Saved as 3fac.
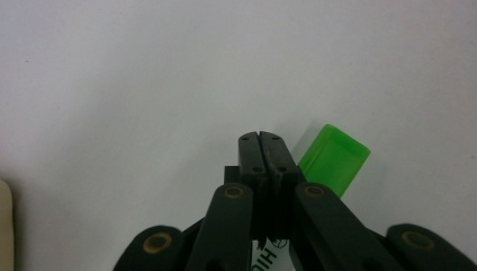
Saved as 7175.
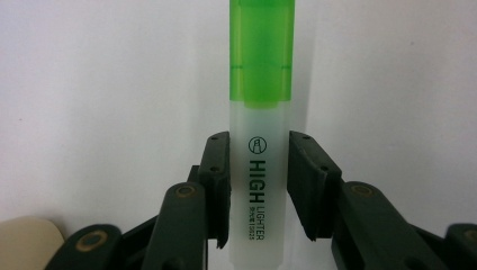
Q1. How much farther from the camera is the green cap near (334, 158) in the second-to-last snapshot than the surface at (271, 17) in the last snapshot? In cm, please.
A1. 3.4 centimeters.

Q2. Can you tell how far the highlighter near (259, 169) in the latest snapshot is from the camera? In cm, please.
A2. 8.8 centimeters.

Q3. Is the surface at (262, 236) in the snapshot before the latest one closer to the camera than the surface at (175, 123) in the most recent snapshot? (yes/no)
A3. Yes.

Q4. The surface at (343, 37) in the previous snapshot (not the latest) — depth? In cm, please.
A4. 13.2 centimeters.

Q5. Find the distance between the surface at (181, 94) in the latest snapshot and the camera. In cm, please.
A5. 15.2 centimeters.

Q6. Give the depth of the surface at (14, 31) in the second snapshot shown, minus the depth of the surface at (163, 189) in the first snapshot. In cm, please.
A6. 4.1 centimeters.

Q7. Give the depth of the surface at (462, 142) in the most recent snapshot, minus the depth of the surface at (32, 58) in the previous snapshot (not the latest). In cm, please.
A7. -2.4 centimeters.

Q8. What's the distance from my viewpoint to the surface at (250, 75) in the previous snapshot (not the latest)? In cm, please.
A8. 13.5 centimeters.

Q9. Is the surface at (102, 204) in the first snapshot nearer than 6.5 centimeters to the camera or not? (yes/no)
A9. No.

